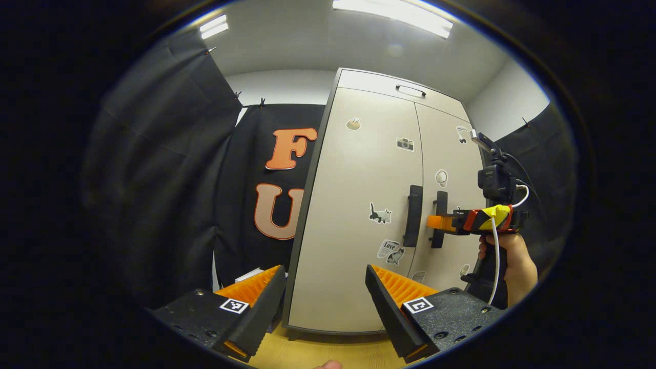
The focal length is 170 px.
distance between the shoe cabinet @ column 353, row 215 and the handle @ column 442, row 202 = 20.8cm
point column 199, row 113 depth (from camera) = 55.0cm
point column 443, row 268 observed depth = 29.0cm
